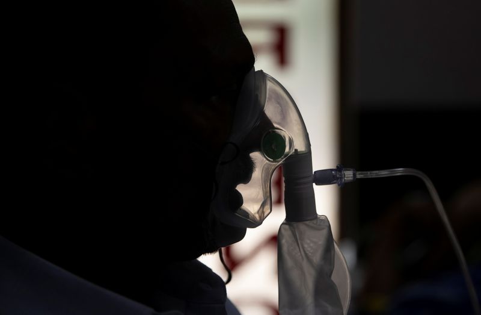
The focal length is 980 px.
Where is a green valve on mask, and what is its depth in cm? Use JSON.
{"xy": [273, 146], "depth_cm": 78.2}
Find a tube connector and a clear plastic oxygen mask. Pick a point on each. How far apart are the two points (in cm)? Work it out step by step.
Tube connector: pixel (334, 176), depth ≈ 80.6 cm
Clear plastic oxygen mask: pixel (257, 150), depth ≈ 78.2 cm
Gap across the image ≈ 6.8 cm
Depth gap = 80.6 - 78.2 = 2.4 cm
Total distance = √(gap across the image² + depth gap²) = √(6.8² + 2.4²) = 7.2 cm
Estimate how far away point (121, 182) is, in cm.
74.1
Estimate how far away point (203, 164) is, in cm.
75.8
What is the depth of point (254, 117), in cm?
77.5
